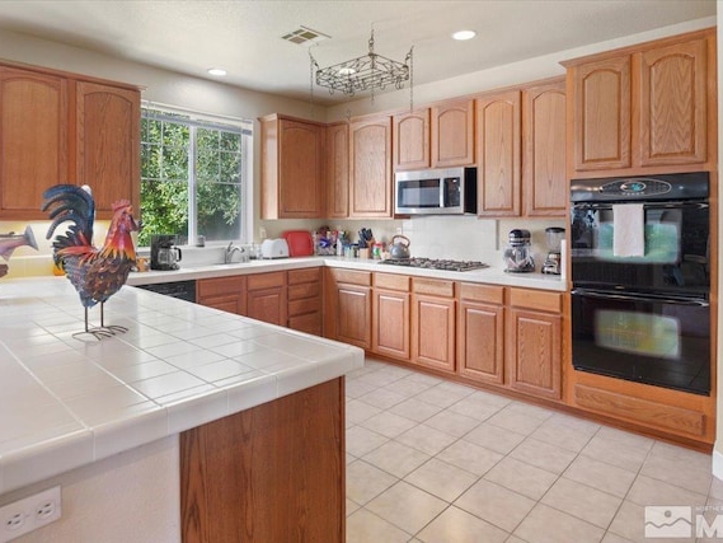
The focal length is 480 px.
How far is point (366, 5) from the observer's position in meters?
2.96

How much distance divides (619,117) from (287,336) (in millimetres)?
2551

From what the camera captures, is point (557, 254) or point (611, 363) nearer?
point (611, 363)

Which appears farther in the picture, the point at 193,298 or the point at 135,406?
the point at 193,298

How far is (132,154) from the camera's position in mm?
3691

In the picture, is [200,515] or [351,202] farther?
[351,202]

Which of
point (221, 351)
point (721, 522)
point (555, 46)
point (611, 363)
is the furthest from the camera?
point (555, 46)

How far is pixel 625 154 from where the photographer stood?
2927 millimetres

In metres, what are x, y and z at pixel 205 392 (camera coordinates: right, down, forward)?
(-0.36, 0.28, 1.10)

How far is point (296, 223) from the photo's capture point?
5.38 meters

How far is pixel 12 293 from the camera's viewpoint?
2593 millimetres

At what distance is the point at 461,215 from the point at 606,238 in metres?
1.45

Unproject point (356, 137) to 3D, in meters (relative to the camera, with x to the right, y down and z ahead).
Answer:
(-0.05, -1.35, 4.87)

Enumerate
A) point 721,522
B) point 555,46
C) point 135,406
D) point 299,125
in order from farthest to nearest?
point 299,125 → point 555,46 → point 721,522 → point 135,406

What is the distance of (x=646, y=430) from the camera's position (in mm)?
2966

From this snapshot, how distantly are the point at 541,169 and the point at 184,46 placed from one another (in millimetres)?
2831

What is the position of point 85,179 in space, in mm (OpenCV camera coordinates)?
(-1963, -652, 3462)

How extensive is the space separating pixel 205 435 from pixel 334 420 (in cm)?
43

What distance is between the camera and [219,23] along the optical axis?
10.6 ft

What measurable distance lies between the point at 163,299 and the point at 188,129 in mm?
2649

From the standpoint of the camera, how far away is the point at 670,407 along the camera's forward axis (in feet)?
9.24

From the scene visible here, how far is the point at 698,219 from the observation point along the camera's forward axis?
265 cm

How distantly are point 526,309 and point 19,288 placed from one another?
10.5 feet
